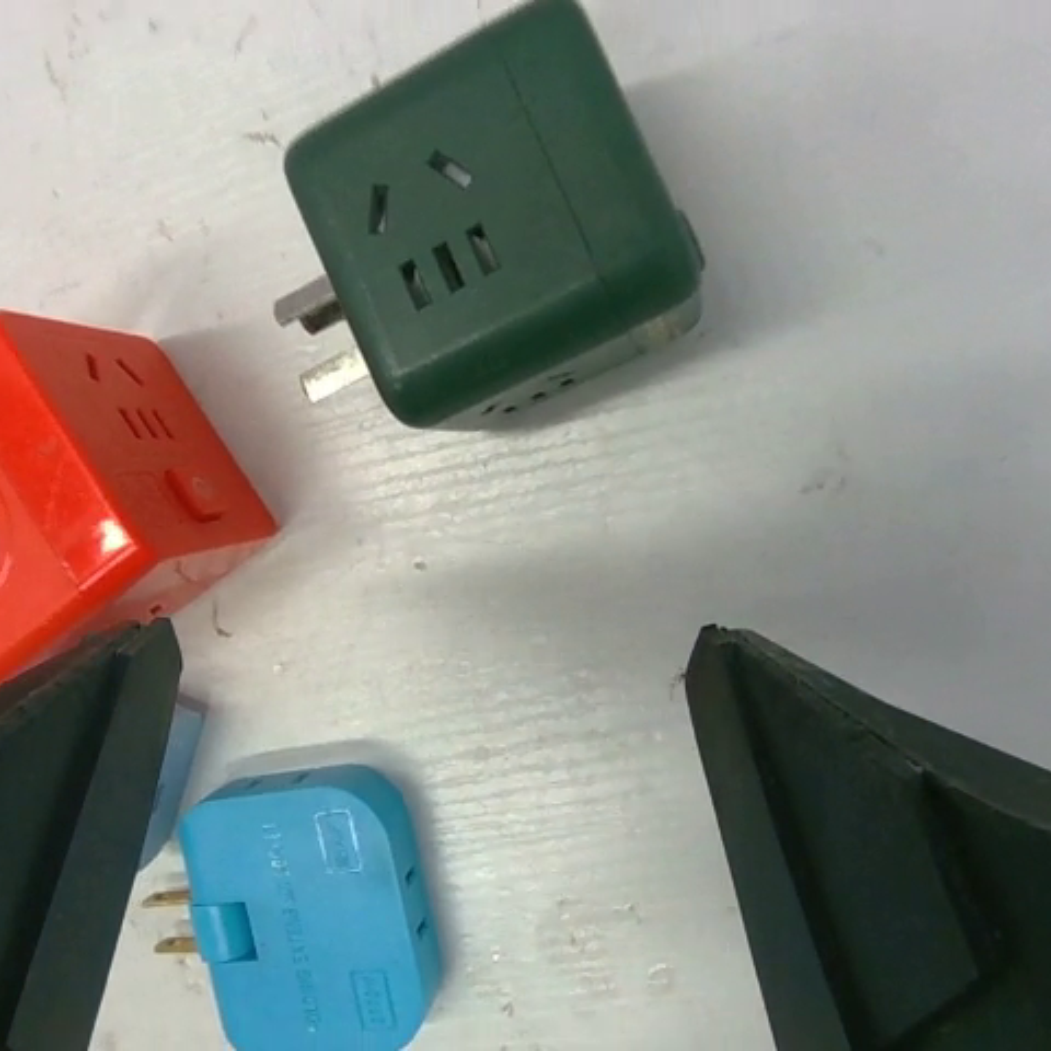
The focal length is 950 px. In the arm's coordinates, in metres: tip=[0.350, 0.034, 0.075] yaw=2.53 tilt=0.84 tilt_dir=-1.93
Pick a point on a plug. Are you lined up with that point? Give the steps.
Plug: at (316, 942)
Where the gripper would land, going straight down: (515, 584)
Gap right in the picture ≈ -0.042 m
Gap up in the picture ≈ -0.082 m
Picture right, in the arm's axes = (cos(yaw), sin(yaw)) = (cos(2.53), sin(2.53)) = (-0.819, 0.574)
Picture up, in the arm's axes = (-sin(yaw), cos(yaw)) = (-0.574, -0.819)
Move = gap right × picture right + gap up × picture up = -0.042 × (-0.819, 0.574) + (-0.082) × (-0.574, -0.819) = (0.081, 0.043) m
New position = tip + move = (0.350, 0.034) + (0.081, 0.043) = (0.431, 0.077) m
Distance to move = √(0.081² + 0.043²) = 0.092 m
Lined up (within 0.02 m)? 0.092 ≥ 0.02, so no
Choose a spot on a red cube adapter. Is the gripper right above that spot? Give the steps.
Red cube adapter: at (40, 498)
Where the gripper would land, going straight down: (515, 584)
Gap right in the picture ≈ -0.079 m
Gap up in the picture ≈ 0.022 m
Picture right, in the arm's axes = (cos(yaw), sin(yaw)) = (cos(2.53), sin(2.53)) = (-0.819, 0.574)
Picture up, in the arm's axes = (-sin(yaw), cos(yaw)) = (-0.574, -0.819)
Move = gap right × picture right + gap up × picture up = -0.079 × (-0.819, 0.574) + 0.022 × (-0.574, -0.819) = (0.052, -0.063) m
New position = tip + move = (0.350, 0.034) + (0.052, -0.063) = (0.402, -0.029) m
Distance to move = √(0.052² + (-0.063)²) = 0.082 m
Lined up (within 0.02 m)? 0.082 ≥ 0.02, so no
